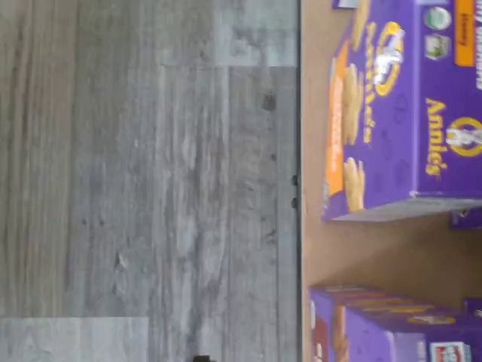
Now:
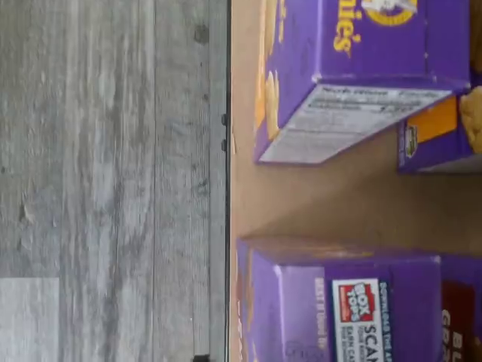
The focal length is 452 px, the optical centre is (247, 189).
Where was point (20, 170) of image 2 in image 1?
[116, 223]
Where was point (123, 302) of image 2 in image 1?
[202, 340]
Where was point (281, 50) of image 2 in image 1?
[368, 149]
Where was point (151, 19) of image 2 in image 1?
[226, 92]
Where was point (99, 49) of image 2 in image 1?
[182, 118]
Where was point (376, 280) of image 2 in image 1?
[462, 343]
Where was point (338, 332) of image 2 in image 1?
out of view
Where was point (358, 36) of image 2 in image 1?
[444, 164]
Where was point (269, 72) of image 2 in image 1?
[350, 158]
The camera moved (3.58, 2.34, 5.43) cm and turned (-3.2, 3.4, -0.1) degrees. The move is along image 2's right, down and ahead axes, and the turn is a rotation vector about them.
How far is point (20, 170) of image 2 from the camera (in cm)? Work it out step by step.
Same point in image 1: (116, 223)
Lens distortion: small
Corrected for the turn = (116, 223) rotated by (3.2, -3.4, 0.1) degrees = (87, 198)
Disparity in x = 87 - 20 = 67 px
Pixels from centre = 87 - 247 = -160 px
Depth = (focal length × move right - pixels from centre × move ahead) / disparity = (452 × 3.58 - (-160) × 5.43) / 67 = (1618.16 - (-868.8)) / 67 = 2486.96 / 67 = 37.1 cm
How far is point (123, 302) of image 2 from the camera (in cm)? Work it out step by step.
Same point in image 1: (202, 340)
Lens distortion: small
Corrected for the turn = (202, 340) rotated by (3.2, -3.4, 0.1) degrees = (175, 313)
Disparity in x = 175 - 123 = 52 px
Pixels from centre = 175 - 247 = -72 px
Depth = (focal length × move right - pixels from centre × move ahead) / disparity = (452 × 3.58 - (-72) × 5.43) / 52 = (1618.16 - (-390.96)) / 52 = 2009.12 / 52 = 38.6 cm
